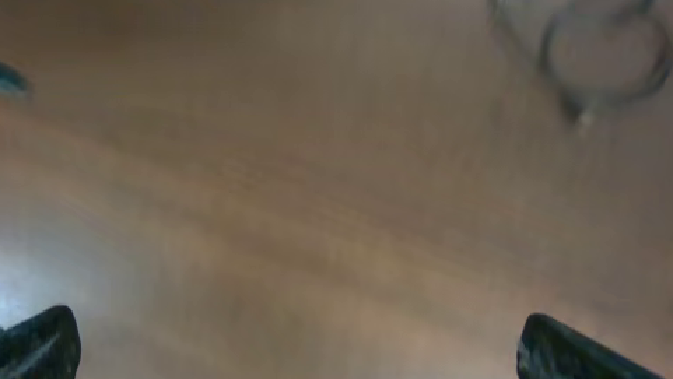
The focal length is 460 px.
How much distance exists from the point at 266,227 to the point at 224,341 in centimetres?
11.9

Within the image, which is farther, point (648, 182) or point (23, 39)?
point (23, 39)

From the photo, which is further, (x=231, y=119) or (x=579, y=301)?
(x=231, y=119)

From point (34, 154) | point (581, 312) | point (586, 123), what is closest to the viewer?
point (581, 312)

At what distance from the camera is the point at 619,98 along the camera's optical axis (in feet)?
1.52

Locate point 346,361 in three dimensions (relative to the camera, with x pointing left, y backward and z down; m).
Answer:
(-0.008, -0.433, 0.161)

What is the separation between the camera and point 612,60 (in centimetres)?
47.2

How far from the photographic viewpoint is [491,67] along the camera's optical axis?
0.48 meters

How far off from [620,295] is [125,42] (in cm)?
58.3

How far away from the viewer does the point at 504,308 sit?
1.421 ft

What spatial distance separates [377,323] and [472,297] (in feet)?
0.30

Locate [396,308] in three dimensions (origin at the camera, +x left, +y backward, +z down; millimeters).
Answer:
(-56, -440, 112)

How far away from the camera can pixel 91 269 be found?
46.8 cm

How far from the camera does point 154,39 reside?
1.698 feet

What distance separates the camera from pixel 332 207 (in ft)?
1.52

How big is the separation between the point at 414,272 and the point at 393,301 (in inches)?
1.35

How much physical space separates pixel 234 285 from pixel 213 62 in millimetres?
251

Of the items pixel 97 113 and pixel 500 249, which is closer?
pixel 500 249

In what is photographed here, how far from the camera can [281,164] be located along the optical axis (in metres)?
0.48

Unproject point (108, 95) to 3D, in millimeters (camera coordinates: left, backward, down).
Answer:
(267, -507, -109)

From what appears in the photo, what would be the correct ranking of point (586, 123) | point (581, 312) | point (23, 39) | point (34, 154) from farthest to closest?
point (23, 39) → point (34, 154) → point (586, 123) → point (581, 312)

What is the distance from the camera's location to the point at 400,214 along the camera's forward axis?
457 mm

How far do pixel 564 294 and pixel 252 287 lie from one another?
292 millimetres
